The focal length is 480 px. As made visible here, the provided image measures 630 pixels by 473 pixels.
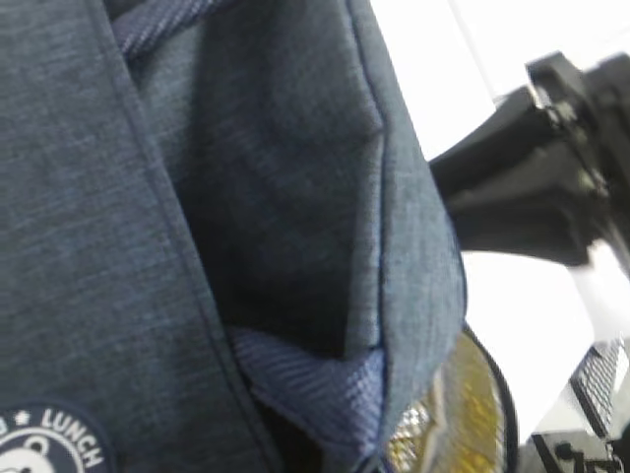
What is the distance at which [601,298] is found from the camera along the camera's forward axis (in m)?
0.706

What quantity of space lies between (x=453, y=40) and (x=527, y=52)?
111 mm

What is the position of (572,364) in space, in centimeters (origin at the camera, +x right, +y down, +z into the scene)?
(30.9, 17.2, 58.6)

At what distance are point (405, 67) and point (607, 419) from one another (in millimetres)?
774

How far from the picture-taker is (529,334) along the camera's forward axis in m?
0.539

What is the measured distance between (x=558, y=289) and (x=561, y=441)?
1250 mm

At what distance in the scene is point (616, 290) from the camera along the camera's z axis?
27.28 inches

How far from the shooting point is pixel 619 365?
1.031 metres

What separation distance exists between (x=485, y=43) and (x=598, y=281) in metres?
0.384

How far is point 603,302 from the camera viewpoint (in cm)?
70.7

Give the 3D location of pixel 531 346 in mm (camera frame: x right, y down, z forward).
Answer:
(235, 137, 531)

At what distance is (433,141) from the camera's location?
534 mm

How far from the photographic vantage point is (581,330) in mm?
637

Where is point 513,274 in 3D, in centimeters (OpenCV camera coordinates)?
(22.8, 6.2, 55.9)

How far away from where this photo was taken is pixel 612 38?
627 millimetres

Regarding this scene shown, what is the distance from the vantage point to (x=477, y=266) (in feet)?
1.678
